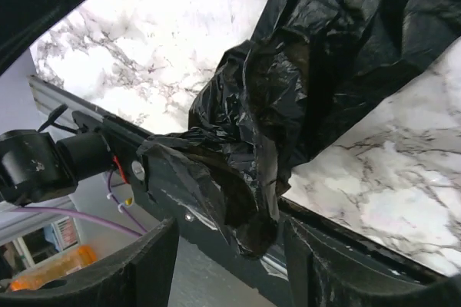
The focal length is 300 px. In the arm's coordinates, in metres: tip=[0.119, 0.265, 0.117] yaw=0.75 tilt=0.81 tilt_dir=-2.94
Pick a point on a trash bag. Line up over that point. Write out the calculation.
Trash bag: pixel (320, 61)
Where the gripper would land: (252, 211)
Error right in the picture: about -0.011 m (as if seen from straight overhead; perspective puts the point's pixel right of the landing spot)
Error up in the picture: about 0.068 m
Picture right, in the arm's axes = (cos(yaw), sin(yaw)) = (cos(0.75), sin(0.75)) = (0.732, 0.682)
Picture up, in the arm's axes = (-sin(yaw), cos(yaw)) = (-0.682, 0.732)
Move = error right * picture right + error up * picture up = -0.011 * (0.732, 0.682) + 0.068 * (-0.682, 0.732) = (-0.054, 0.042) m
New position = tip + move = (0.119, 0.265) + (-0.054, 0.042) = (0.065, 0.307) m
Distance to move = sqrt((-0.054)^2 + 0.042^2) = 0.068 m
Lined up already (within 0.02 m)? 0.068 >= 0.02, so no
